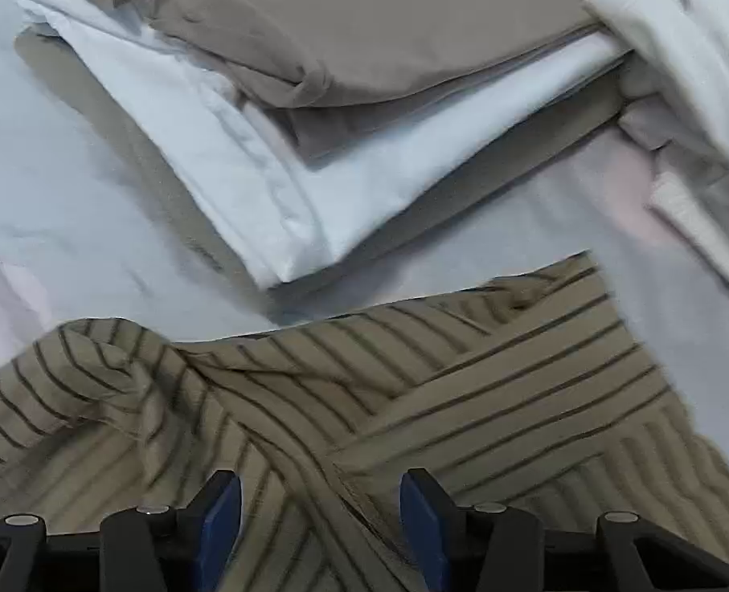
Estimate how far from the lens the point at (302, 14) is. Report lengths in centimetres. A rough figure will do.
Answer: around 19 centimetres
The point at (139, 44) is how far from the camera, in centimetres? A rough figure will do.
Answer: around 22 centimetres
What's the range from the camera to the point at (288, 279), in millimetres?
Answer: around 205 millimetres
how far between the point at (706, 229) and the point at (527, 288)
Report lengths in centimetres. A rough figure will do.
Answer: around 11 centimetres
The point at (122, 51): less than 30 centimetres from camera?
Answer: yes
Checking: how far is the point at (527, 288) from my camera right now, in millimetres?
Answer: around 246 millimetres
